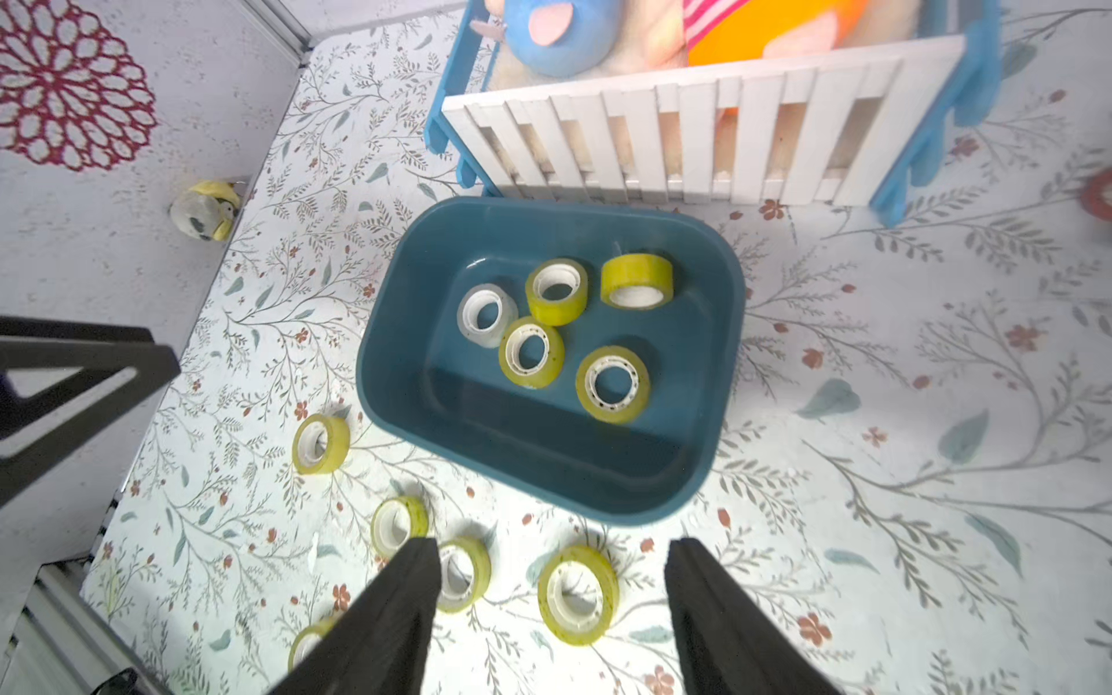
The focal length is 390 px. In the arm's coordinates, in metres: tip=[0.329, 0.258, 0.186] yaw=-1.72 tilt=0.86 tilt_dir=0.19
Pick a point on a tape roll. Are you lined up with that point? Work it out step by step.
Tape roll: pixel (577, 624)
Going straight down, the gripper lands at: (631, 524)
Offset right in the image ≈ -0.046 m
Offset up in the image ≈ -0.057 m
Image right, in the arm's axes = (cos(yaw), sin(yaw)) = (cos(-1.72), sin(-1.72)) = (-0.149, -0.989)
Image up, in the arm's axes = (-sin(yaw), cos(yaw)) = (0.989, -0.149)
Move = offset right * image right + offset up * image up = -0.046 * (-0.149, -0.989) + (-0.057) * (0.989, -0.149) = (-0.050, 0.054) m
New position = tip + move = (0.329, 0.258) + (-0.050, 0.054) = (0.279, 0.312) m
Distance to move = sqrt((-0.050)^2 + 0.054^2) = 0.074 m
Lined up (within 0.02 m)? 0.074 >= 0.02, so no
